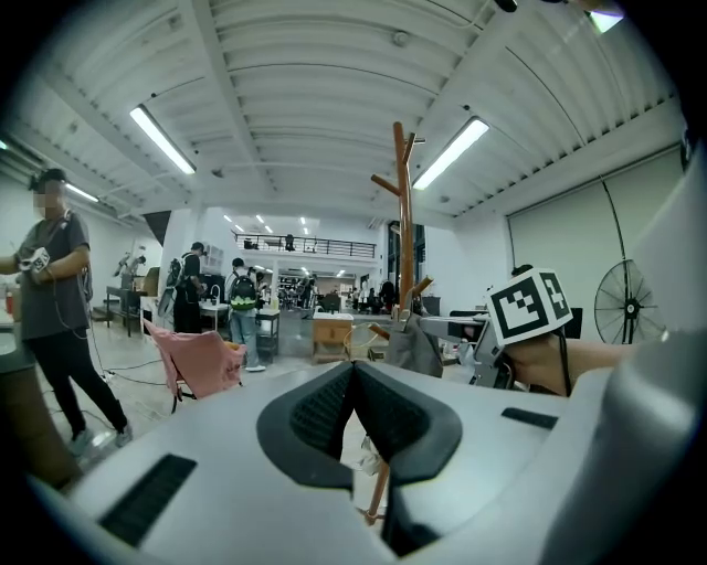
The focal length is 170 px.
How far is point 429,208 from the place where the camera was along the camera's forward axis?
3962 mm

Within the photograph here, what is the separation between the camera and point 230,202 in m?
3.330

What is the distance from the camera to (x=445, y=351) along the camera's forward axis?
333.1 centimetres

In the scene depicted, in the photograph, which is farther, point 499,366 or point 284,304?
point 284,304

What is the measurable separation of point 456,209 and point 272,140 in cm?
441.1

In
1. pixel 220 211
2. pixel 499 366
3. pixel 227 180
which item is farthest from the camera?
pixel 220 211

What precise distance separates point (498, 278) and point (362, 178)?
3.696 metres

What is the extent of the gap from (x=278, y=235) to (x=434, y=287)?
15.917 feet

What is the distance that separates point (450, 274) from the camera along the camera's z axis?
4.317m

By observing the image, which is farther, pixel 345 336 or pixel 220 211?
pixel 220 211

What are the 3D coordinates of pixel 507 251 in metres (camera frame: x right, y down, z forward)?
(3.368, -0.668, 2.872)

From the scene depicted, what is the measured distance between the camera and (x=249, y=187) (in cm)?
300.6

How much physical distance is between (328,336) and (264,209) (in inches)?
136.46

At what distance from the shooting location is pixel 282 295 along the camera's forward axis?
165.21 inches

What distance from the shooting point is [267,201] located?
3.479m

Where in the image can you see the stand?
[403,243]

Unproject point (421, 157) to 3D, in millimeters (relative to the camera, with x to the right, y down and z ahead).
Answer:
(1138, -2108, 2328)

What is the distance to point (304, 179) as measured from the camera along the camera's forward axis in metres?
3.062
